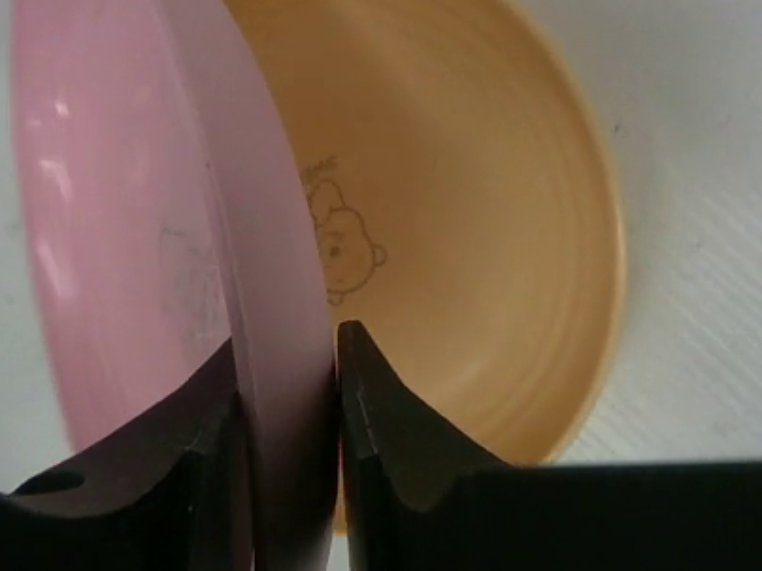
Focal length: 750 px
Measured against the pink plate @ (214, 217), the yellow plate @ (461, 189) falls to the right in the image.
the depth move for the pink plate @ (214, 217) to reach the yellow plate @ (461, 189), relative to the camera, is farther
